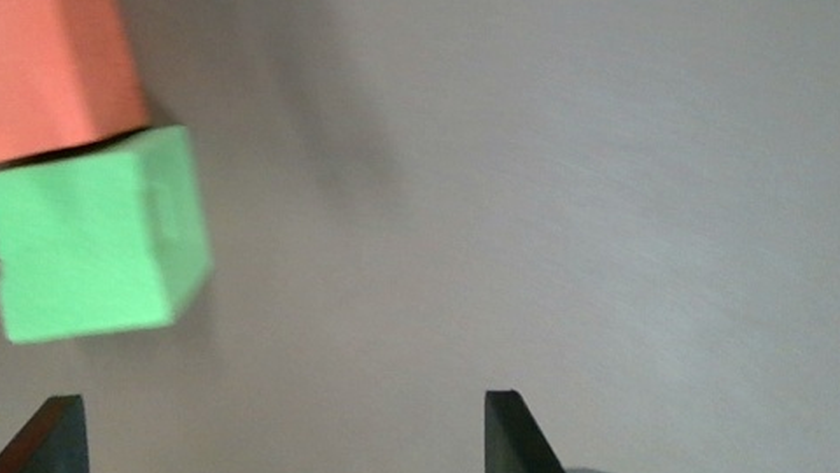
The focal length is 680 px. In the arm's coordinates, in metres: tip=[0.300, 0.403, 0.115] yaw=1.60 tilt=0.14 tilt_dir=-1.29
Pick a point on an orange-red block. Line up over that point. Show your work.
Orange-red block: pixel (9, 69)
Where the gripper would land: (340, 257)
Offset right in the image ~ -0.100 m
Offset up in the image ~ 0.079 m
Image right, in the arm's axes = (cos(yaw), sin(yaw)) = (cos(1.60), sin(1.60)) = (-0.029, 1.000)
Image up, in the arm's axes = (-sin(yaw), cos(yaw)) = (-1.000, -0.029)
Move = offset right * image right + offset up * image up = -0.100 * (-0.029, 1.000) + 0.079 * (-1.000, -0.029) = (-0.076, -0.102) m
Goal = tip + move = (0.300, 0.403) + (-0.076, -0.102) = (0.224, 0.301) m
Length of the move = sqrt((-0.076)**2 + (-0.102)**2) = 0.127 m
Lined up already (within 0.02 m)? 0.127 >= 0.02, so no
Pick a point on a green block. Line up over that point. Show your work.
Green block: pixel (95, 232)
Where the gripper would land: (340, 257)
Offset right in the image ~ -0.072 m
Offset up in the image ~ 0.026 m
Image right, in the arm's axes = (cos(yaw), sin(yaw)) = (cos(1.60), sin(1.60)) = (-0.029, 1.000)
Image up, in the arm's axes = (-sin(yaw), cos(yaw)) = (-1.000, -0.029)
Move = offset right * image right + offset up * image up = -0.072 * (-0.029, 1.000) + 0.026 * (-1.000, -0.029) = (-0.024, -0.073) m
Goal = tip + move = (0.300, 0.403) + (-0.024, -0.073) = (0.276, 0.330) m
Length of the move = sqrt((-0.024)**2 + (-0.073)**2) = 0.077 m
Lined up already (within 0.02 m)? 0.077 >= 0.02, so no
